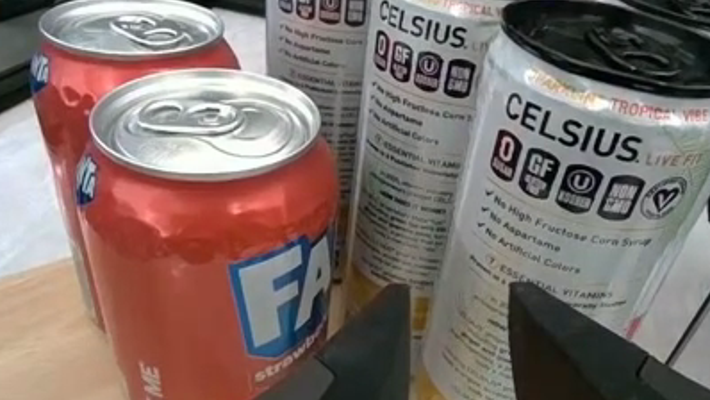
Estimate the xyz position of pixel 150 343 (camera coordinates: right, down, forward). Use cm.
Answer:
(-5.1, 3.6, 15.0)

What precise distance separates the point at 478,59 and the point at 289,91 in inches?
2.04

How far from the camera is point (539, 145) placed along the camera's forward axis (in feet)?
0.39

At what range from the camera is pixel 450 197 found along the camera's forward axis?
17.9 cm

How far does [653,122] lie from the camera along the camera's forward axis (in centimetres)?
10.7

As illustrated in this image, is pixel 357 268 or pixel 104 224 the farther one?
pixel 357 268

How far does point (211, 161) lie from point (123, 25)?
0.285ft

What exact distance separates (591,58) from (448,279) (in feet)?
0.23

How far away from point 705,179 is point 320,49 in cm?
13.4

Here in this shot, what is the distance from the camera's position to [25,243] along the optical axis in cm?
34.8

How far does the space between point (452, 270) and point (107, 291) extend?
3.47 inches

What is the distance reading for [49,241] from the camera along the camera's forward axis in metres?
0.35

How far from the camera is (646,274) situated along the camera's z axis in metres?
0.13

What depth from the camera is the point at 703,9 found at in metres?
0.16

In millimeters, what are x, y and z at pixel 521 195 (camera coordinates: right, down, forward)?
(37, -1, 126)

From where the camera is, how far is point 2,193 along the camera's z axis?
0.38 m

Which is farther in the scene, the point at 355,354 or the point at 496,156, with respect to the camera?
the point at 496,156

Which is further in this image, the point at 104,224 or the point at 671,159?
the point at 104,224

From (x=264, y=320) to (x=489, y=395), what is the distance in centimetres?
6.5

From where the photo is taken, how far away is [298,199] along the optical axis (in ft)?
0.46

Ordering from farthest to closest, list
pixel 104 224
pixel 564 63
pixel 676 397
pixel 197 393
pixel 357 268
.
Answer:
pixel 357 268 → pixel 197 393 → pixel 104 224 → pixel 564 63 → pixel 676 397

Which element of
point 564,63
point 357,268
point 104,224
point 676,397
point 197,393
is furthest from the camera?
point 357,268

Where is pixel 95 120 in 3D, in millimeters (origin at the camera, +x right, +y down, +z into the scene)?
(-59, -18, 138)
